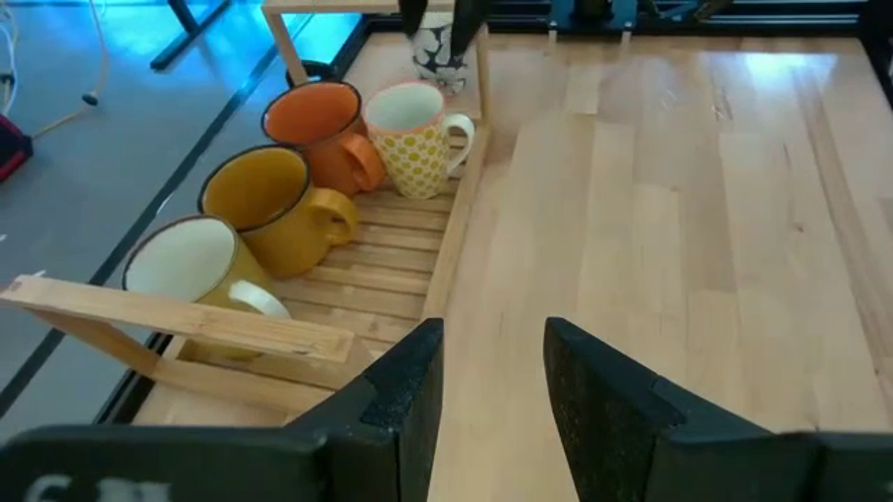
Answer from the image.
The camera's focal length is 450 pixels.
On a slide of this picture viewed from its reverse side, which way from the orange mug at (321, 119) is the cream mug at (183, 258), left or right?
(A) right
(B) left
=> A
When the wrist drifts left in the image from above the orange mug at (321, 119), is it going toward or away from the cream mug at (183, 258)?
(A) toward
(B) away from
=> A
